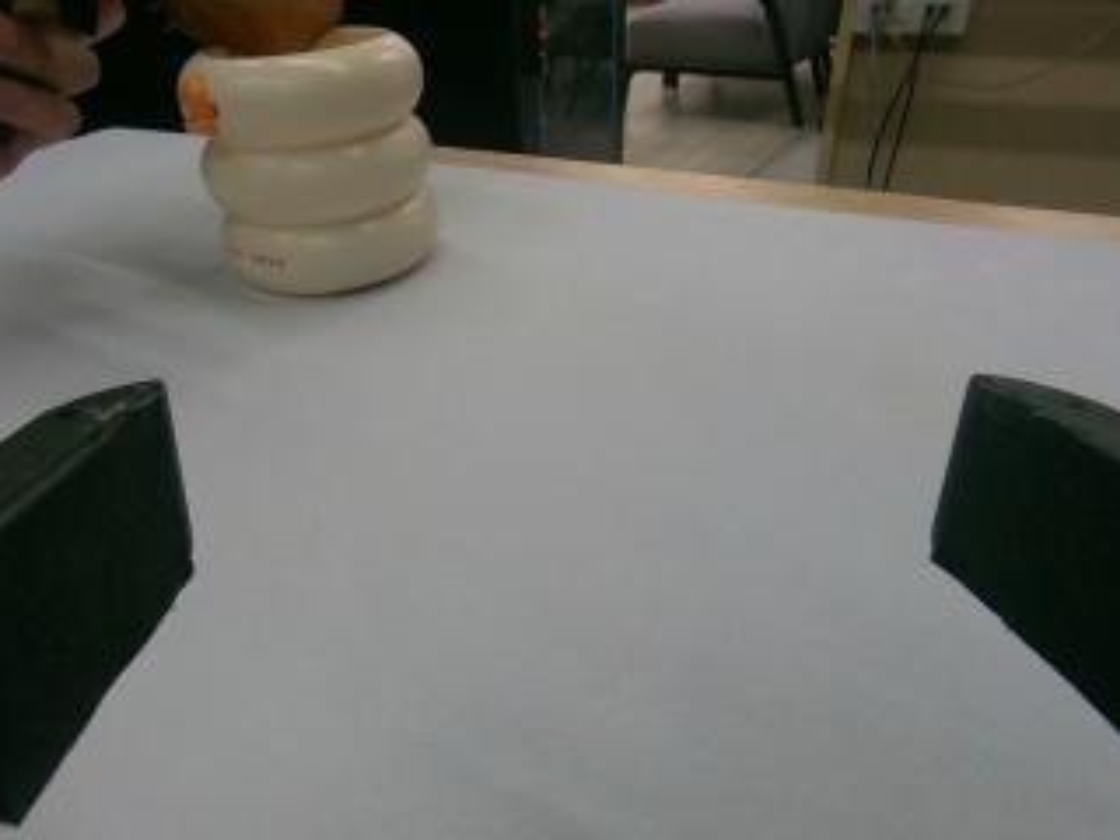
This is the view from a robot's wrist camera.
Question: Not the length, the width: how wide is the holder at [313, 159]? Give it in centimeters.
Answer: About 9.8 cm

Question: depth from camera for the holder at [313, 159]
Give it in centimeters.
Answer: About 30.8 cm

